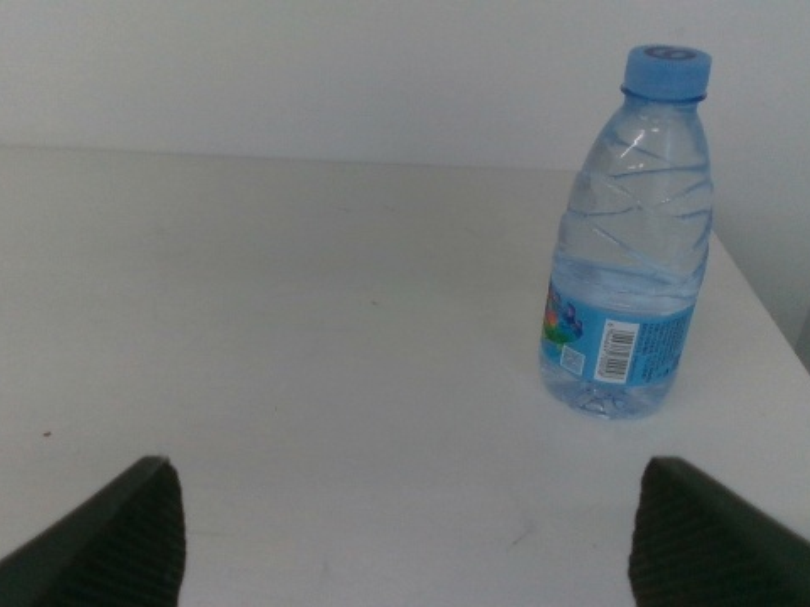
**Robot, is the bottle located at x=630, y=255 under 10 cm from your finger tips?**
No.

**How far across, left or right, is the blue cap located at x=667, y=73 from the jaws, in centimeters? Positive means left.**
-10.4

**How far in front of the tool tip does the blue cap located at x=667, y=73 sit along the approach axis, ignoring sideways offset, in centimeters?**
20.2

